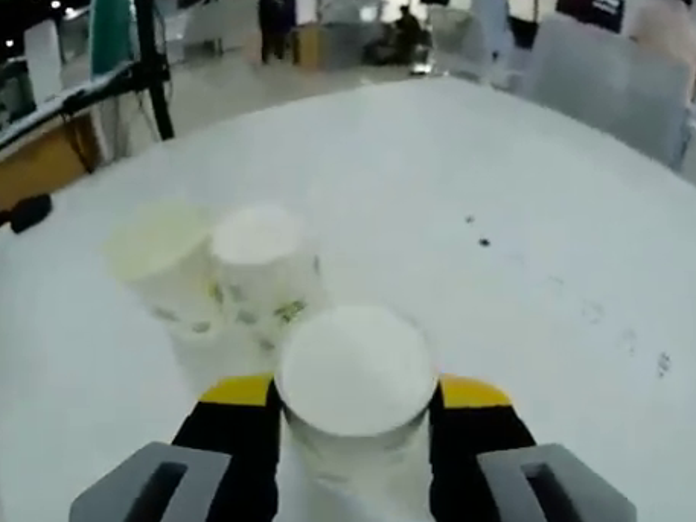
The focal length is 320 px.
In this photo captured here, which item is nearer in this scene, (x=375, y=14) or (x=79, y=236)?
(x=79, y=236)

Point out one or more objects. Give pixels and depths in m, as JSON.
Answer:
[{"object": "cream-looking cup", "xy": [162, 257], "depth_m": 0.158}]

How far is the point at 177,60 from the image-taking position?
15.261 feet

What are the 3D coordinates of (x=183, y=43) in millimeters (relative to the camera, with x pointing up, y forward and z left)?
(4027, 4493, 3147)

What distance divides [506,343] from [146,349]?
253mm

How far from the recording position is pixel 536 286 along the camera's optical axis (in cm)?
23.2

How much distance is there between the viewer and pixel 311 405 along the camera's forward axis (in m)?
0.09

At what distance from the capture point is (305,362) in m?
0.09

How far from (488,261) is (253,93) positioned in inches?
164.22

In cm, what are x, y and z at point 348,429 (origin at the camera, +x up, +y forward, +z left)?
(-4.7, 8.0, 0.0)

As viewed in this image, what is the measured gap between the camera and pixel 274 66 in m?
4.96

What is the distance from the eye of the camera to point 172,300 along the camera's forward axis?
0.16 meters

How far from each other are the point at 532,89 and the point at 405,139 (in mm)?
521

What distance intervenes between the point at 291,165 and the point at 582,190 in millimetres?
389

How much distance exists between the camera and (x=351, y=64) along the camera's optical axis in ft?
14.70

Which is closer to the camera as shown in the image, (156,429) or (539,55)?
(156,429)

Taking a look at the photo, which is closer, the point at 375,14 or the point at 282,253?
the point at 282,253

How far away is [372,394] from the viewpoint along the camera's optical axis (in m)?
0.09
